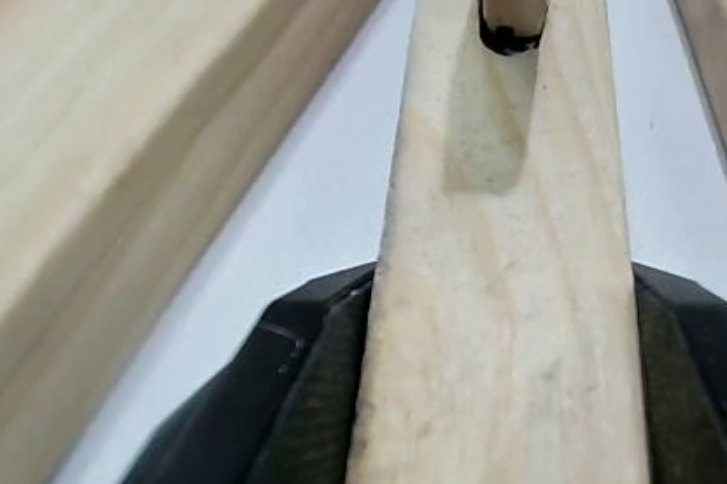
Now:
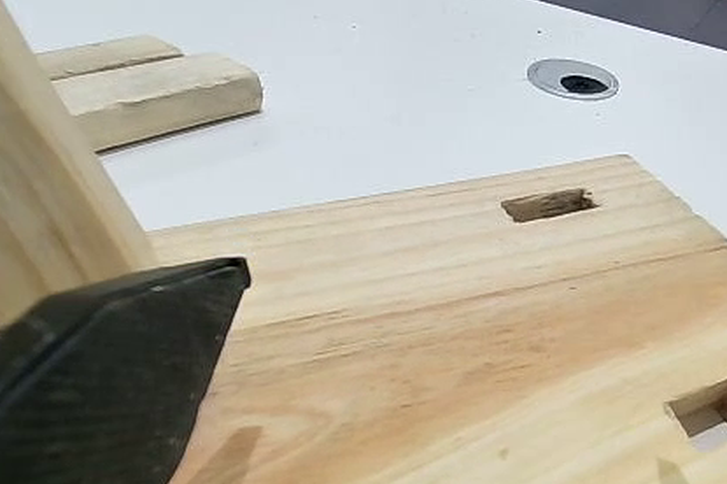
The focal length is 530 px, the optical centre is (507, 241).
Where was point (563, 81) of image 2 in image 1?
out of view
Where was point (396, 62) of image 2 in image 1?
out of view
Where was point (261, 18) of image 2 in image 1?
out of view
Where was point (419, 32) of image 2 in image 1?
out of view
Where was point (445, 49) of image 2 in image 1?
out of view
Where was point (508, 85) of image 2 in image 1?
out of view
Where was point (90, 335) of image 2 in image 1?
on the gripper
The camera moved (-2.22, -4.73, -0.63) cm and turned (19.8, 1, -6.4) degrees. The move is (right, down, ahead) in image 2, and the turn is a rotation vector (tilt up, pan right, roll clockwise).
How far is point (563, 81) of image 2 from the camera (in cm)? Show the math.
Same point in image 1: out of view, so can't triangulate
Depth ≈ 32.8 cm
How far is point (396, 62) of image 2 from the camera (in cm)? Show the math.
Same point in image 1: out of view, so can't triangulate
Depth ≈ 32.5 cm
